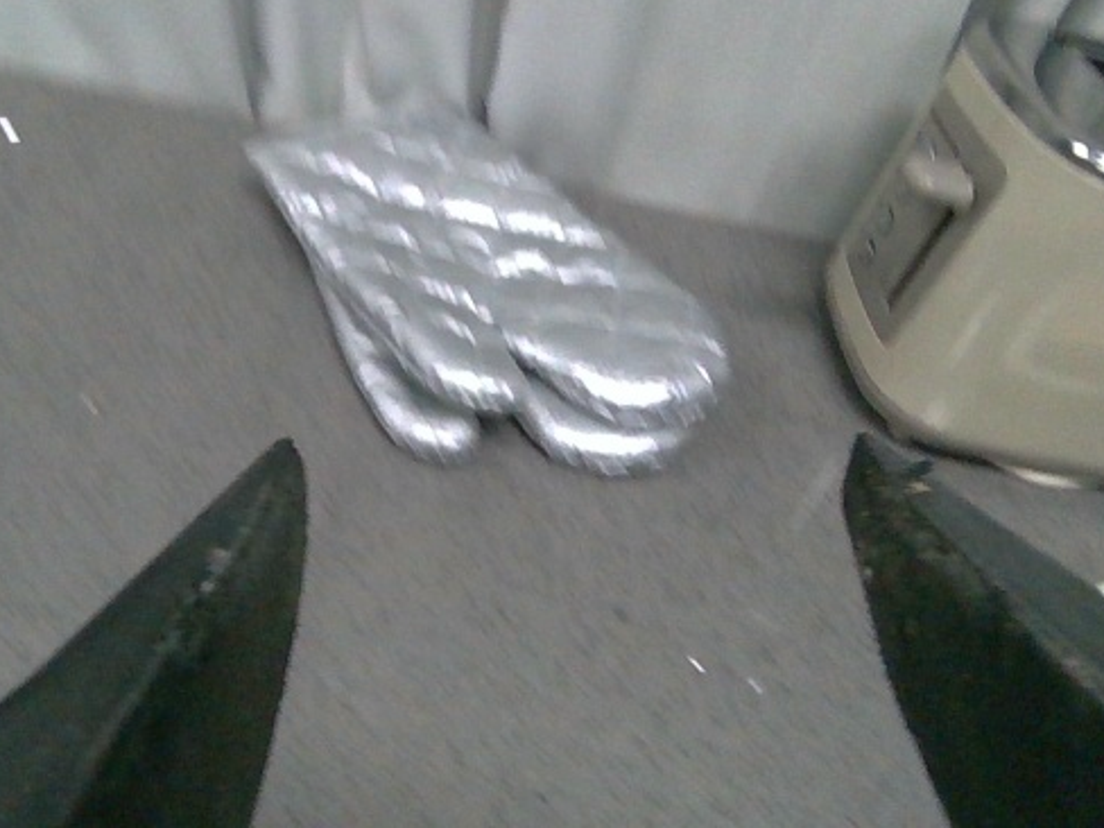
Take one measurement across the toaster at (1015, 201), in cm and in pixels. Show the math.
Physical size ≈ 23.4 cm
Opposite edges: (1015, 23), (1015, 467)
Size in pixels = 467 − 23 = 444 px
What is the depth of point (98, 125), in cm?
57.4
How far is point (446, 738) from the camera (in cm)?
32.3
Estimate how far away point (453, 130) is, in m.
0.573
